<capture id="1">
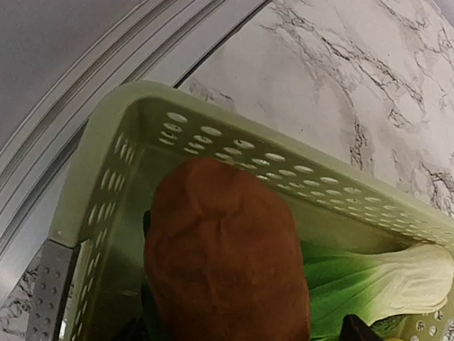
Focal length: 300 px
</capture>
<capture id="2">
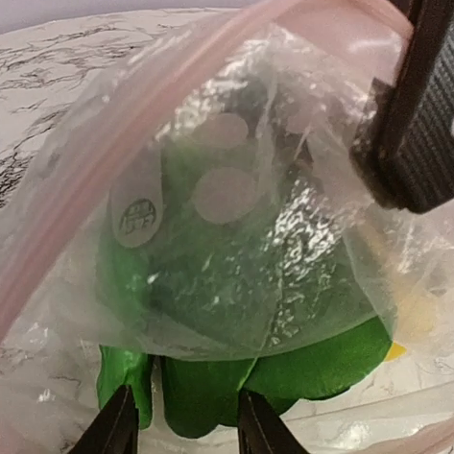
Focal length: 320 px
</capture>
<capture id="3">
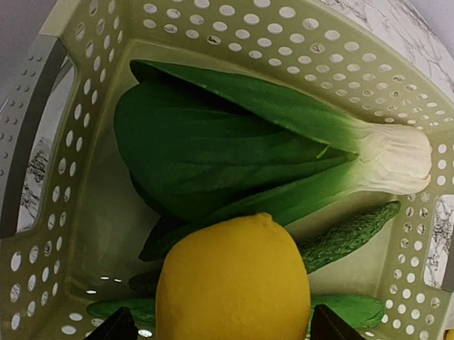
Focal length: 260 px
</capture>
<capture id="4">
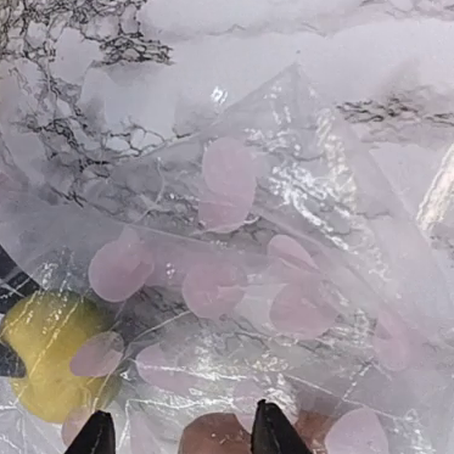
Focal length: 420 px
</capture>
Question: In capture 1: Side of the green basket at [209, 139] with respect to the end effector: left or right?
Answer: left

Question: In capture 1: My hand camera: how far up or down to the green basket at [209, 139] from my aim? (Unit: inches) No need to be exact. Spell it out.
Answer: up: two inches

